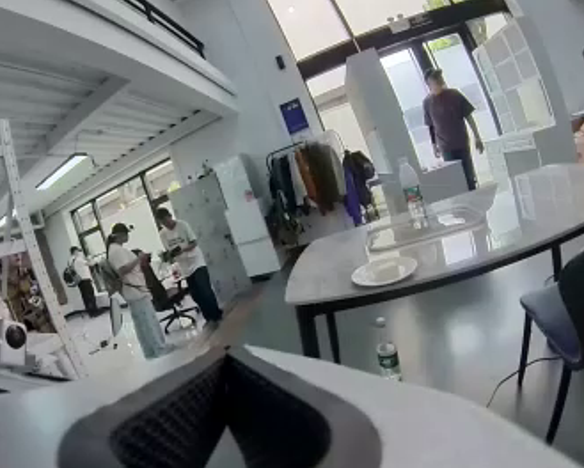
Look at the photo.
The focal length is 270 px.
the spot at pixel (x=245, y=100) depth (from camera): 3.68 m
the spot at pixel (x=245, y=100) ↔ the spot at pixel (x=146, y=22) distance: 2.12 m
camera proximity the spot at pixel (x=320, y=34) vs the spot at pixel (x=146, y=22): the spot at pixel (x=146, y=22)
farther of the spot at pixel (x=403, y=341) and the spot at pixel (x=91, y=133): the spot at pixel (x=91, y=133)
